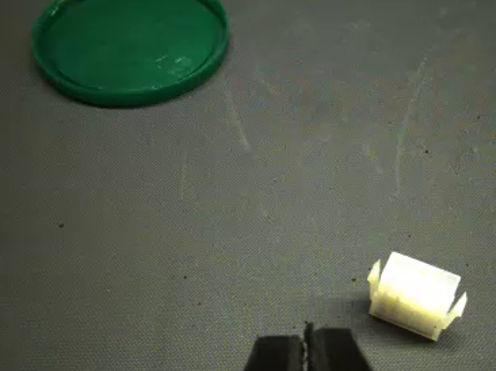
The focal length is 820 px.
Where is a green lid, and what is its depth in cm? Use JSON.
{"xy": [130, 39], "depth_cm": 32.7}
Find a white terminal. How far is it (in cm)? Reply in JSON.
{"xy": [416, 295], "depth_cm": 23.5}
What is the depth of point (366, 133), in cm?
30.2
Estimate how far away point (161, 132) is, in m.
0.301
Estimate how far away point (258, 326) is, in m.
0.255
